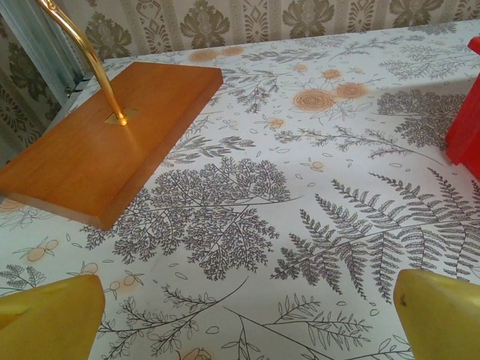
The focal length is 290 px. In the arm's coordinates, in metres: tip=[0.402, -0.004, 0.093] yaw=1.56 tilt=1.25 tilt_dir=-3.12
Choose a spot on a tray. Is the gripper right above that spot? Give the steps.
Tray: pixel (465, 127)
Going straight down, the gripper lands at: (263, 356)
Offset right in the image: about 0.148 m
Offset up in the image: about 0.123 m
Image right, in the arm's axes = (cos(yaw), sin(yaw)) = (cos(1.56), sin(1.56)) = (0.011, 1.000)
Image up, in the arm's axes = (-sin(yaw), cos(yaw)) = (-1.000, 0.011)
Move = offset right * image right + offset up * image up = 0.148 * (0.011, 1.000) + 0.123 * (-1.000, 0.011) = (-0.121, 0.149) m
Target = tip + move = (0.402, -0.004) + (-0.121, 0.149) = (0.281, 0.145) m
Length of the move = sqrt((-0.121)^2 + 0.149^2) = 0.192 m
Lined up (within 0.02 m)? 0.192 >= 0.02, so no
